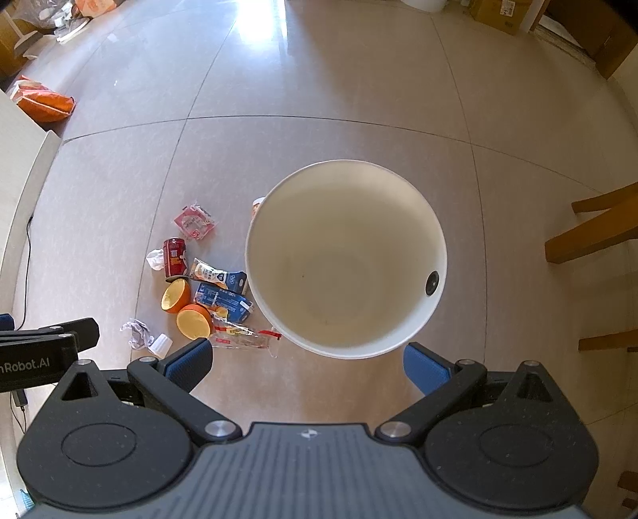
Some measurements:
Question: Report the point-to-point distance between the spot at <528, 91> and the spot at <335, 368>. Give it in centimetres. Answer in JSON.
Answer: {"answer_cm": 110.7}

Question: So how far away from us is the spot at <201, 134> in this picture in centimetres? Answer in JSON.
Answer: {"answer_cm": 63.6}

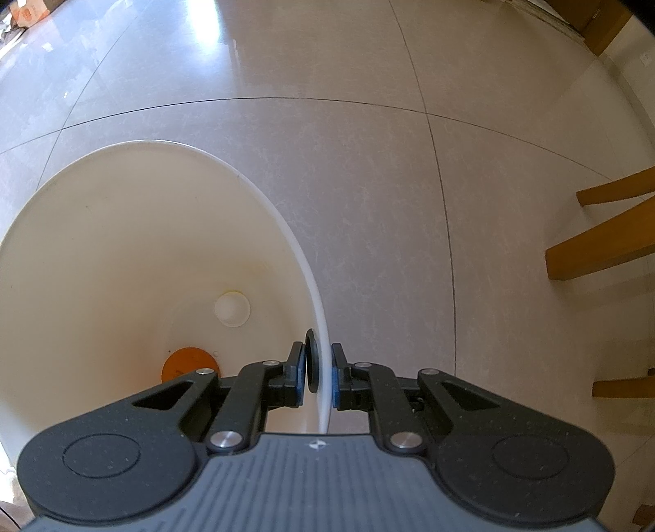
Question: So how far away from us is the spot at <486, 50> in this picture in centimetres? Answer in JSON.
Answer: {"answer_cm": 53.5}

